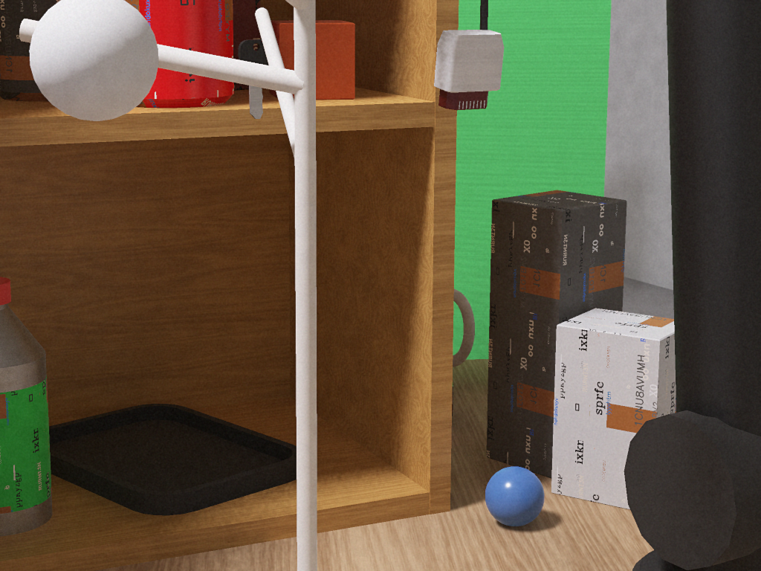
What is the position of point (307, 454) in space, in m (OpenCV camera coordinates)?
(-0.033, 0.076, 0.678)

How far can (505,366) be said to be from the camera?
1121mm

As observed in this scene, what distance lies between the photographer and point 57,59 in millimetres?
489

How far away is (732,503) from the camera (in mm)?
775

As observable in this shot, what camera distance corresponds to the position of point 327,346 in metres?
1.168

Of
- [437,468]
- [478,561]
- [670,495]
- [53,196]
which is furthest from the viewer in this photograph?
[53,196]

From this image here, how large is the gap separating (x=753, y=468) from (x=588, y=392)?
0.264m

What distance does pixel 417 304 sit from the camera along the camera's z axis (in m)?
1.020

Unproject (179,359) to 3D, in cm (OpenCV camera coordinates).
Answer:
(-16.0, 5.9, 120.0)

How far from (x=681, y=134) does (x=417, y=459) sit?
0.342 meters

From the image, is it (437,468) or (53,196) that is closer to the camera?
(437,468)

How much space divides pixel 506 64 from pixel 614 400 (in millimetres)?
596

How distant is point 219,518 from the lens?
976 mm

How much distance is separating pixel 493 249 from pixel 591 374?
131 mm

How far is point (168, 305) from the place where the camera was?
1.187m

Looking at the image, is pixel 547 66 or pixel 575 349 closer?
pixel 575 349

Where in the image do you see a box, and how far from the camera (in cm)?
(536,294), 108.8 cm

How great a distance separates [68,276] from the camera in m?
1.148
